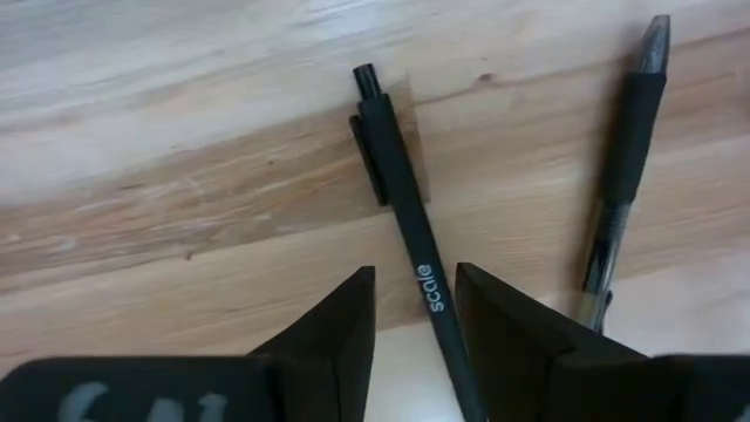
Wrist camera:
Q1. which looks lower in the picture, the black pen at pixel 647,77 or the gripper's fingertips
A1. the gripper's fingertips

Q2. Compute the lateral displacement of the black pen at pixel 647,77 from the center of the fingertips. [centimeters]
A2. right by 6.9 centimeters

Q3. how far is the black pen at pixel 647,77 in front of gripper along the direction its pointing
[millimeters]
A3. ~22 millimeters

